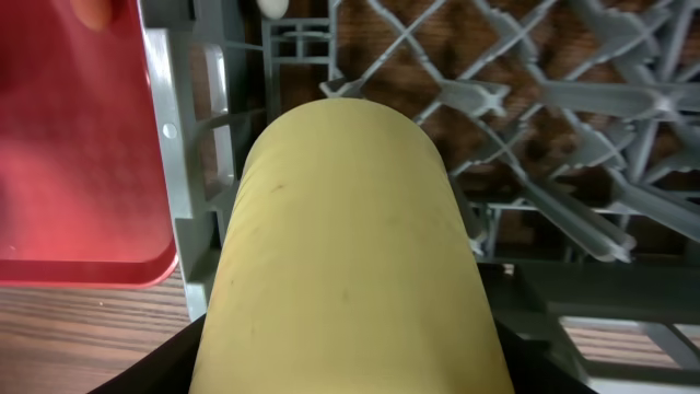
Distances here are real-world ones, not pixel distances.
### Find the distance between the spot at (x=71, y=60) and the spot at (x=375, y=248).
24.7 centimetres.

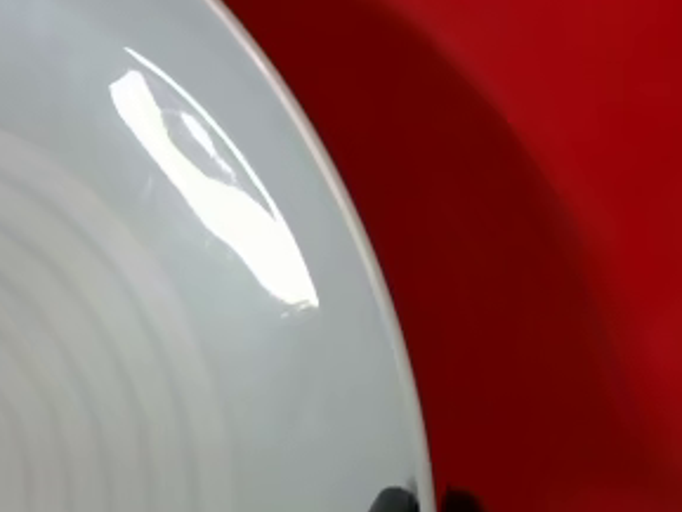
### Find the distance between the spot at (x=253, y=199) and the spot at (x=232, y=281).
1.2 centimetres.

